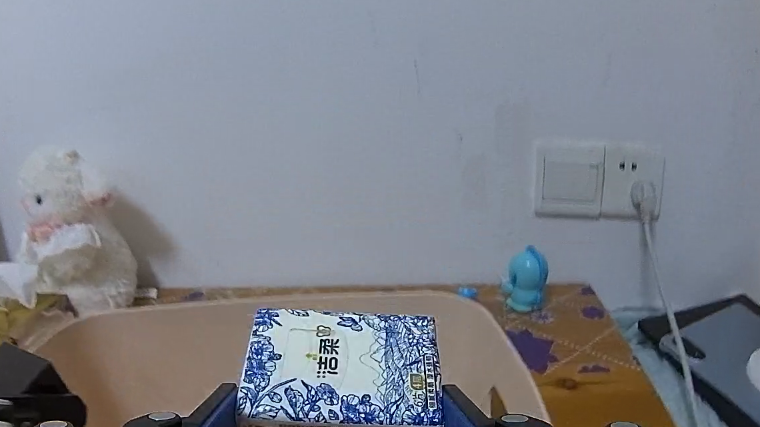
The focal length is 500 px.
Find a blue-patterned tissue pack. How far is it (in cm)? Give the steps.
Pixel: (323, 377)
Edge pixels: (242, 373), (440, 383)
Size in the image = √((440 - 242)² + (383 - 373)²) = 198 px
Physical size ≈ 5.5 cm
Depth = focal length · physical size / size in the image = 500 · 5.5 / 198 = 13.9 cm
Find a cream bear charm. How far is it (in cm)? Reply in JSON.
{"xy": [82, 256], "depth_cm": 52.2}
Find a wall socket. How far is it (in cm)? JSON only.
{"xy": [630, 163], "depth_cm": 51.3}
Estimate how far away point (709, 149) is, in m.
0.490
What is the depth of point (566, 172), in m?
0.531
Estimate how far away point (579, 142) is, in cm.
51.8
